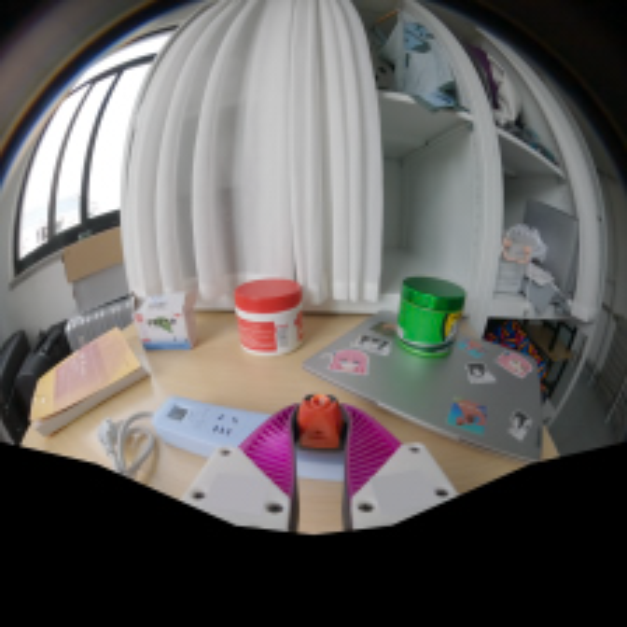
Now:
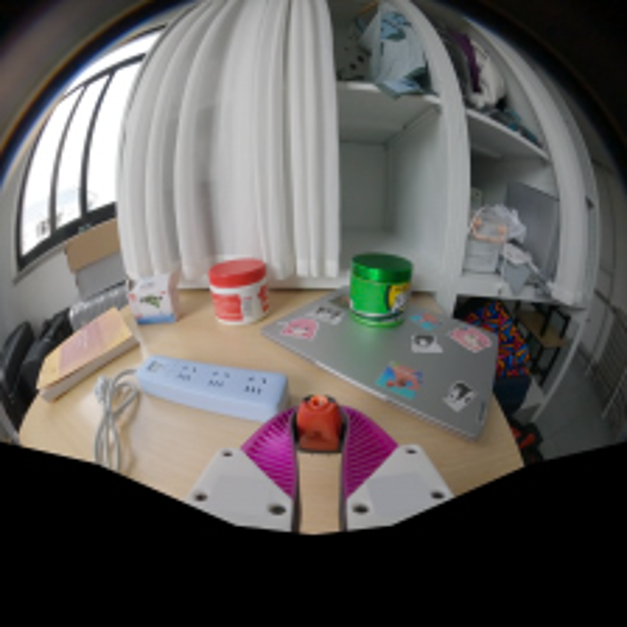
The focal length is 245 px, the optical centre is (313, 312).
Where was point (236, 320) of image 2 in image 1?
[269, 350]
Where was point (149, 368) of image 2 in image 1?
[170, 414]
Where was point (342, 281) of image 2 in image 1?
[381, 305]
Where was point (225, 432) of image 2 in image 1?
hidden
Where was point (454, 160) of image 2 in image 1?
[489, 180]
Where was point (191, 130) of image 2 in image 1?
[213, 127]
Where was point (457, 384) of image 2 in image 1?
[516, 413]
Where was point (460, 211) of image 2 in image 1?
[494, 232]
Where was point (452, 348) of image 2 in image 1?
[502, 376]
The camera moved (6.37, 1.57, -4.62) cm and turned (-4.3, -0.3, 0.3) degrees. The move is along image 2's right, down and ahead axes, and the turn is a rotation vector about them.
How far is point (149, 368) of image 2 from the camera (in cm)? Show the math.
In image 1: (170, 414)
Lens distortion: too large to triangulate
Depth ≈ 24.0 cm
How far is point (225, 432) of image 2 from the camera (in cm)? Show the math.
In image 1: hidden, so can't triangulate
Depth ≈ 20.9 cm
